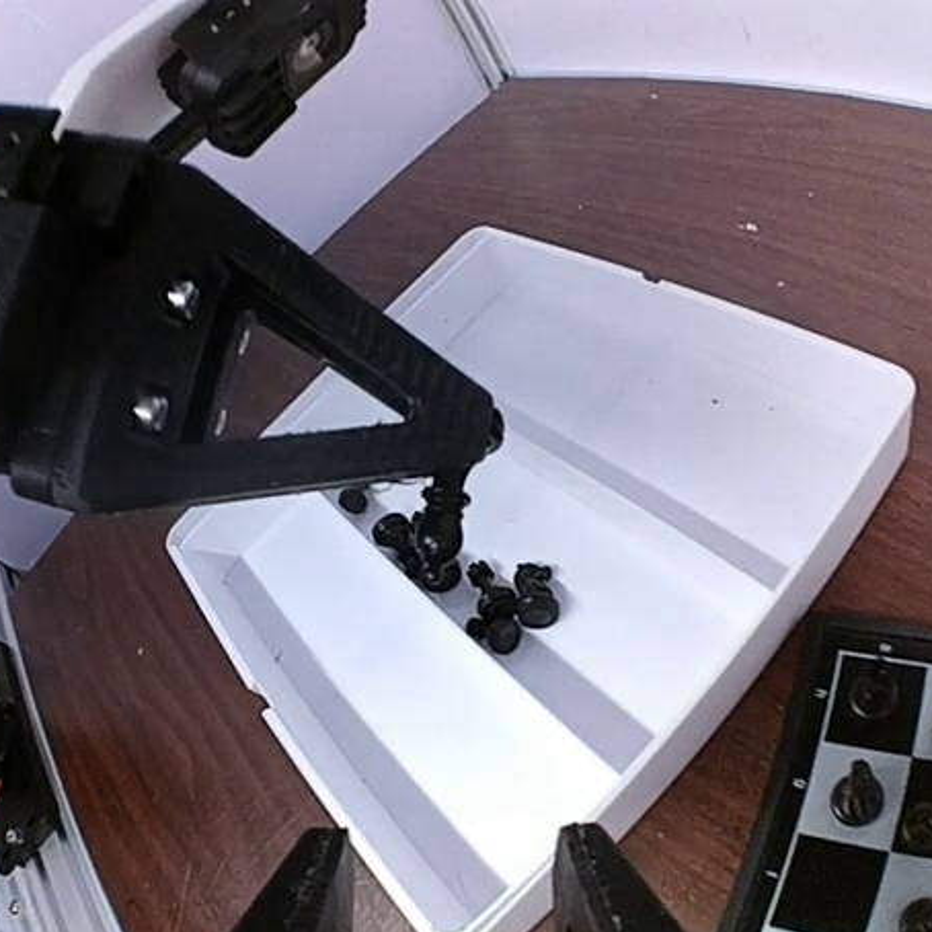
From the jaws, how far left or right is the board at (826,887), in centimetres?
Best guess: 11.7cm to the right.
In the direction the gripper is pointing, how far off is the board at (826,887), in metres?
Looks like 0.042m.
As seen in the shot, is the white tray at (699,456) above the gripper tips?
Yes.
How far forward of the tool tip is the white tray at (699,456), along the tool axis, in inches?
About 8.4in.
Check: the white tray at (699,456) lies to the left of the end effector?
No
